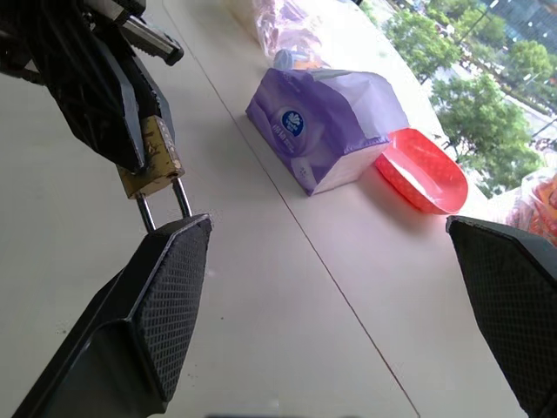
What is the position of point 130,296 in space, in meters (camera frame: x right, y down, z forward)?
(-0.026, 0.016, 0.061)

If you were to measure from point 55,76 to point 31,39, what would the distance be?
16 mm

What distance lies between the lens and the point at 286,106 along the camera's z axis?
32.0 centimetres

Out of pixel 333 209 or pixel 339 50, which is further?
pixel 339 50

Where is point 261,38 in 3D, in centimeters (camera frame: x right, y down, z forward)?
(-1.6, -22.1, 44.3)

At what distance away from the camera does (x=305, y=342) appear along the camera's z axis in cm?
25.3

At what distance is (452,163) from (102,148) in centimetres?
42.0

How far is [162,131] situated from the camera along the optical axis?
0.444ft

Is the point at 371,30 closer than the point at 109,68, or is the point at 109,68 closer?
the point at 109,68

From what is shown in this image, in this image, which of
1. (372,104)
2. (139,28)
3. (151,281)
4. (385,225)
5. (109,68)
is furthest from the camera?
(385,225)

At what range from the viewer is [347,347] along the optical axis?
0.27m

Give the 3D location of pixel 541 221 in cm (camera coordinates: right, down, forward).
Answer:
(26.5, 1.3, 33.6)

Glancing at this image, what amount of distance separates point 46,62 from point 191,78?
0.28 m

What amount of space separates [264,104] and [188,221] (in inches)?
10.61

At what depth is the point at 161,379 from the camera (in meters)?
0.07

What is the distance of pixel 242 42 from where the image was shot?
480mm

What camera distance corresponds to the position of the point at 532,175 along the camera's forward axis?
368 millimetres

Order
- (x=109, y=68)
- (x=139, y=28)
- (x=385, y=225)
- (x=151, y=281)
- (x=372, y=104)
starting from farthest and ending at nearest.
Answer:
(x=385, y=225), (x=372, y=104), (x=139, y=28), (x=109, y=68), (x=151, y=281)

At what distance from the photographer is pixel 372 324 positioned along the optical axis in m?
0.29

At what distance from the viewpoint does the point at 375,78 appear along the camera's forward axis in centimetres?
30.3

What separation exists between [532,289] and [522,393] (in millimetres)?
21

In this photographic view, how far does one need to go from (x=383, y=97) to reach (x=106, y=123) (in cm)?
25.6

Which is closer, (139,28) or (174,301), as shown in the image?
(174,301)
